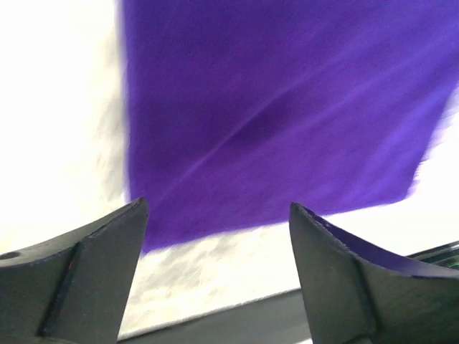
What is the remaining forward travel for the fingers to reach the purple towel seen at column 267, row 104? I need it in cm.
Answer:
7.9 cm.
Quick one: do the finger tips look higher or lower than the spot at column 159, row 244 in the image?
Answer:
Higher.
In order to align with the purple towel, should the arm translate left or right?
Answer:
Right.
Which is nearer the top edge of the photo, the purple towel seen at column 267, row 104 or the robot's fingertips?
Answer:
The purple towel seen at column 267, row 104.
